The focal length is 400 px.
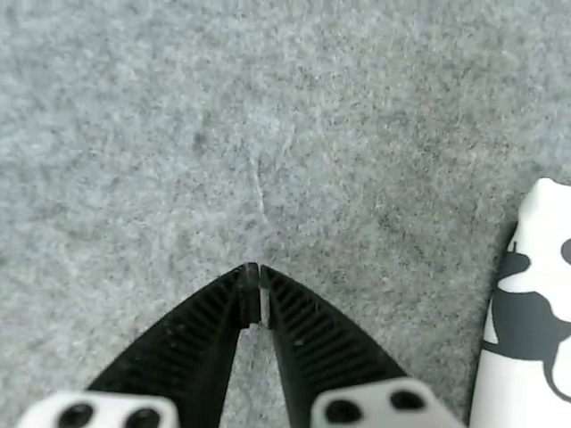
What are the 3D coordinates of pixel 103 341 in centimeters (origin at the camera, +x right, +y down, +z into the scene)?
(-5.8, 4.4, 13.7)

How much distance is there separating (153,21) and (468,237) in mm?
138

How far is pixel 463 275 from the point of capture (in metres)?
0.15

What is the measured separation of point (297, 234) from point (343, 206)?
20 mm

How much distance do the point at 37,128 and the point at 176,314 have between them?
85 millimetres

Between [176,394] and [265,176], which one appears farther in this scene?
[265,176]

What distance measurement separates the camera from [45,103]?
0.14 m

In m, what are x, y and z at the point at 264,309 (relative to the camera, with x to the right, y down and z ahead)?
(-0.003, 0.029, 0.117)

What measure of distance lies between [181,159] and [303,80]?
52 mm

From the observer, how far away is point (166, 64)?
0.465ft

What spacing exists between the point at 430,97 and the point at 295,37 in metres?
0.06

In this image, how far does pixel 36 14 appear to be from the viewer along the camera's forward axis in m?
0.14

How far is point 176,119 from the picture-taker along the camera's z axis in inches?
5.58

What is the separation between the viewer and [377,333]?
5.84 inches

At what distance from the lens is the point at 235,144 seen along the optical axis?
144 millimetres

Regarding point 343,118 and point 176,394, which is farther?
point 343,118

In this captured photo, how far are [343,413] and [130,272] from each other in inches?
3.63

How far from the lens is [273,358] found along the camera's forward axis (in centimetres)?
14.3

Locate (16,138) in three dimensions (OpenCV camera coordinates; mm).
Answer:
(-86, -24, 136)

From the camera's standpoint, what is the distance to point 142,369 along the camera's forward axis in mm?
83

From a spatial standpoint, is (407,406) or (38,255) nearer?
(407,406)
